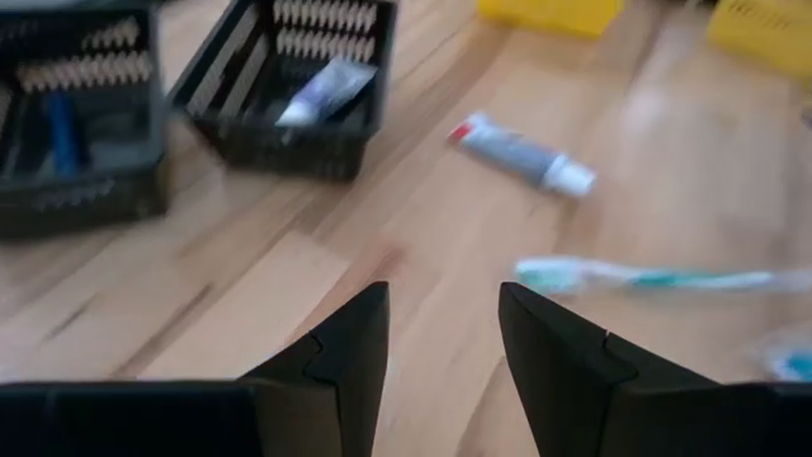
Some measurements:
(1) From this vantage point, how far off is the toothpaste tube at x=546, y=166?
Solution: 26.5 cm
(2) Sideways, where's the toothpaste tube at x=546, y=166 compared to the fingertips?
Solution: Right: 7.8 cm
